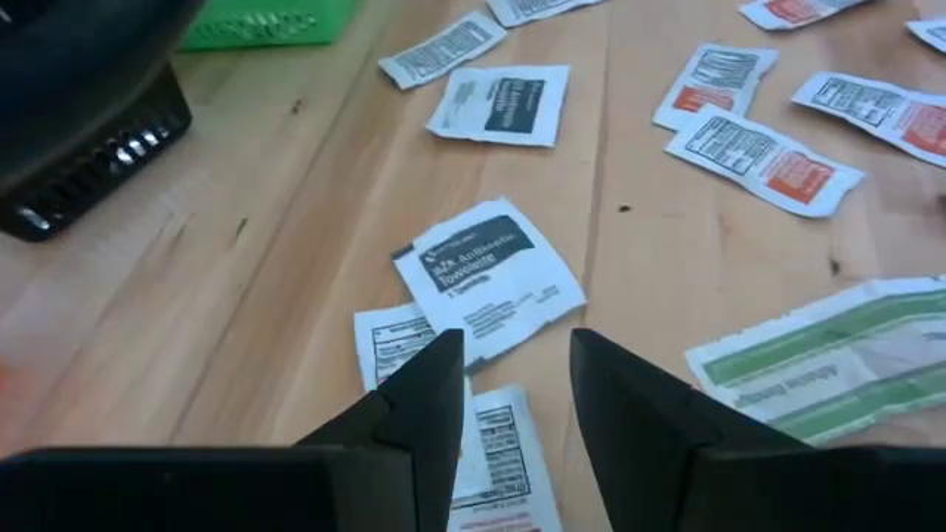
Operator: For the fingertips, which is closer: the green bin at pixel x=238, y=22 or the orange label at pixel x=800, y=175?
Robot: The orange label.
Operator: Exercise: find the lateral displacement from the fingertips to the white packet at pixel x=725, y=142. In inches, please.
Robot: Right 3.4 inches.
Operator: The long pale packet at pixel x=897, y=113 closer than 20 inches to the fingertips?
Robot: Yes.
Operator: Still short of the white packet at pixel x=725, y=142 after the jaws advance 3 inches straight ahead?
Robot: Yes.
Operator: Which one, up or down in the camera frame, makes the tool point straight at the white packet at pixel x=725, y=142?
Robot: Up.
